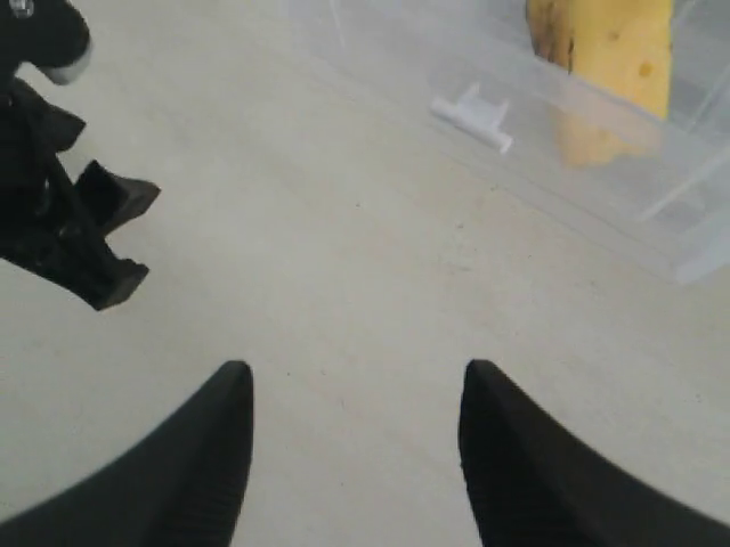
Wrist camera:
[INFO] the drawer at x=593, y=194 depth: 0.373m
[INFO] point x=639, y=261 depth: 0.351m
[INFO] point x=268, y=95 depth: 0.416m
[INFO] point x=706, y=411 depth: 0.311m
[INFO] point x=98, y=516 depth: 0.063m
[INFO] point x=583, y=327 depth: 0.334m
